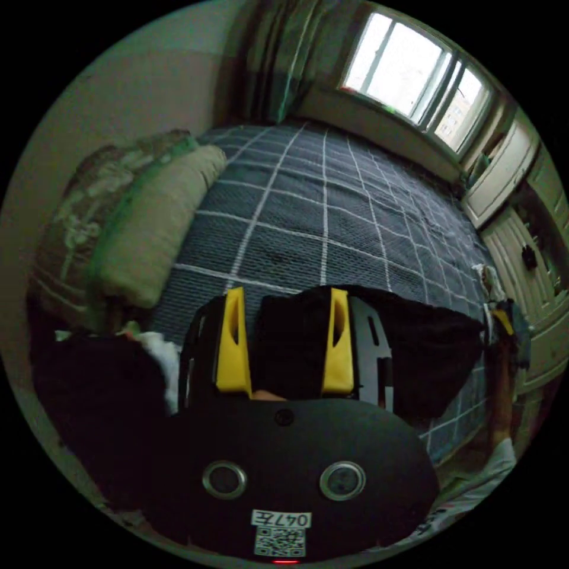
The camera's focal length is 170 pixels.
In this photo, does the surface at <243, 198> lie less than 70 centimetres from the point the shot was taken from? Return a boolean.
True
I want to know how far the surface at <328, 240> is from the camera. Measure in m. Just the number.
0.49
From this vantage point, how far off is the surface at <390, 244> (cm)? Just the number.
56
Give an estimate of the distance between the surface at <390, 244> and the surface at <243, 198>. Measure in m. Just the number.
0.56
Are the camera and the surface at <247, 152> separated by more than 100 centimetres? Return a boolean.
False
